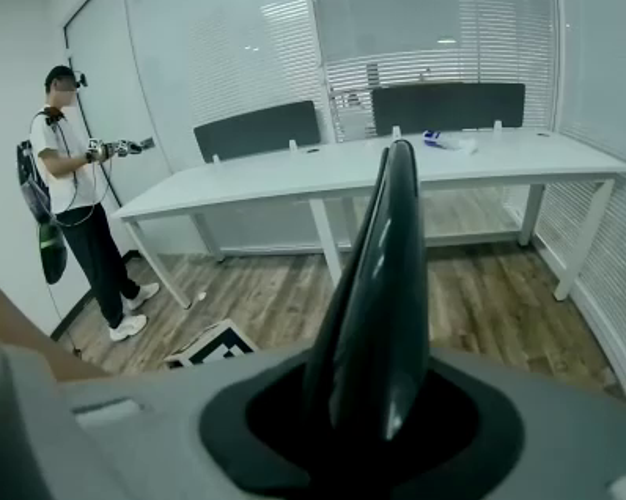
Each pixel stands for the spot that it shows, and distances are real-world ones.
est. distance the spot at pixel x=368, y=140 to the spot at pixel x=318, y=40: 56.7 centimeters
the spot at pixel x=217, y=255 z-depth: 194.5 centimeters
line length the spot at pixel x=217, y=255 to the spot at pixel x=287, y=304: 85.8 centimeters
